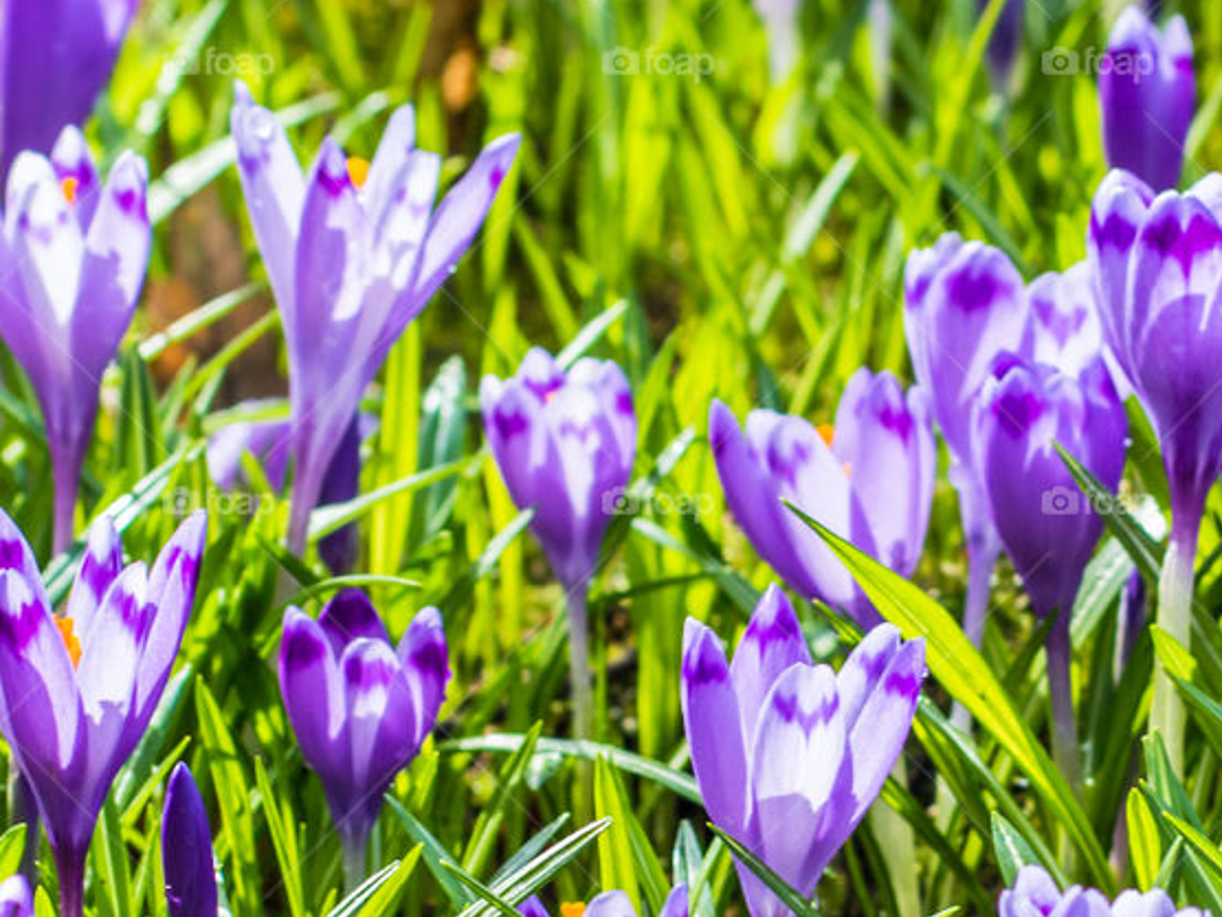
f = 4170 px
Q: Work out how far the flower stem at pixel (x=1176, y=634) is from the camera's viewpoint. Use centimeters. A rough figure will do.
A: about 65cm
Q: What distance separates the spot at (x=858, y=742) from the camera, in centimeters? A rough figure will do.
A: about 58cm
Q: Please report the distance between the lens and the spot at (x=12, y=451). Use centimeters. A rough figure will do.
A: about 76cm
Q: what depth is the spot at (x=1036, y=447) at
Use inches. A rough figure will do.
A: about 25in
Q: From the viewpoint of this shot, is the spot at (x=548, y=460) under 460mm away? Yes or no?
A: no
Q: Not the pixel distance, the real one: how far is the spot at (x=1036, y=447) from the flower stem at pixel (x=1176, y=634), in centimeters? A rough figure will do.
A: about 4cm
